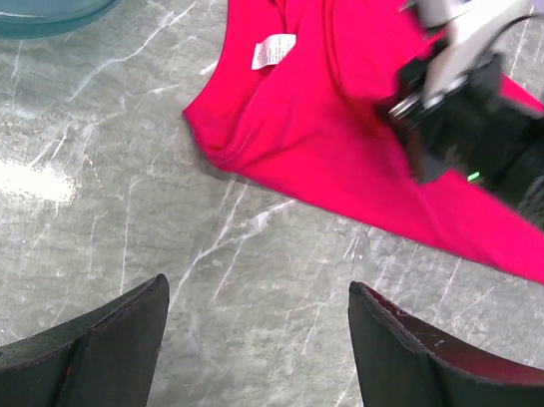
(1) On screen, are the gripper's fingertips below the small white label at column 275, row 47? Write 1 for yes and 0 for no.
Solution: 1
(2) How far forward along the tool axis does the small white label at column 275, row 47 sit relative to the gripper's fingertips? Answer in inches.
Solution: 9.6 in
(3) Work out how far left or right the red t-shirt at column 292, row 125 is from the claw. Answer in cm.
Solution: 2.0 cm to the right
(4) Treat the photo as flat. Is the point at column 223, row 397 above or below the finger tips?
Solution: below
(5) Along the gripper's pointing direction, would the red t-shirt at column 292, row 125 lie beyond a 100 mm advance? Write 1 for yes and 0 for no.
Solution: 1
